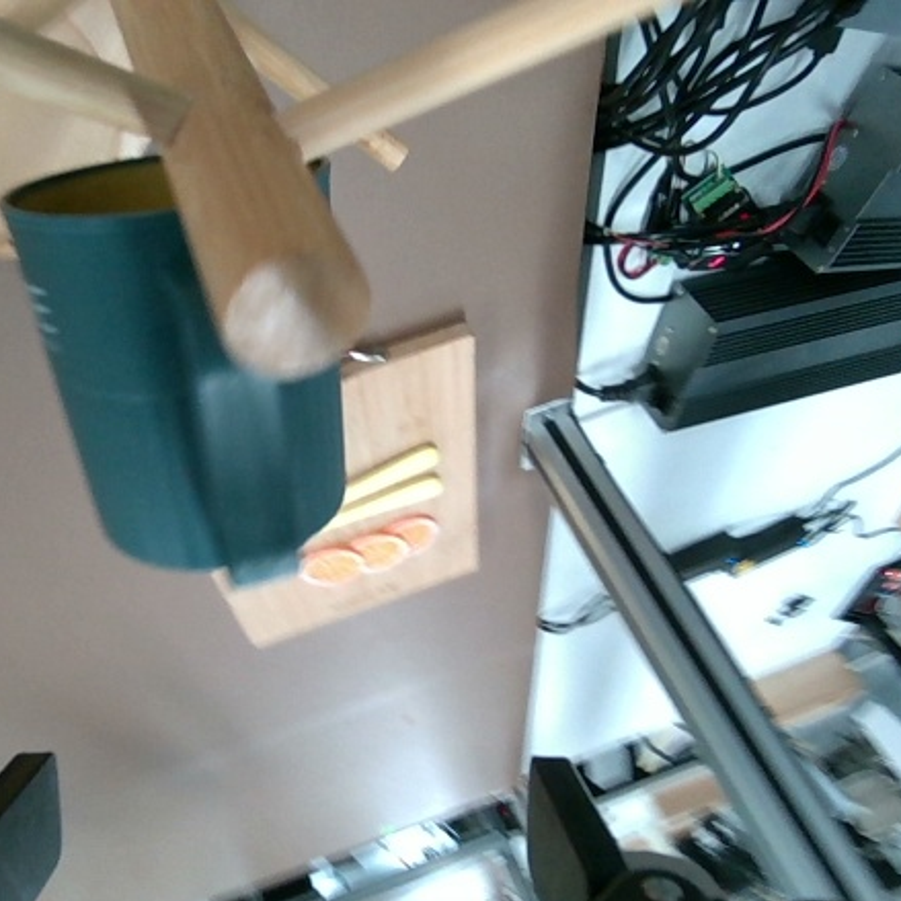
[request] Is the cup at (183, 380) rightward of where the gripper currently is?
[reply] No
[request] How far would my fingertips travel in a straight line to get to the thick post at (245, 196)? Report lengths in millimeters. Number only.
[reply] 117
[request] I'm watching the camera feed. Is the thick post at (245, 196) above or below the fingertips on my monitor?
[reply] Above
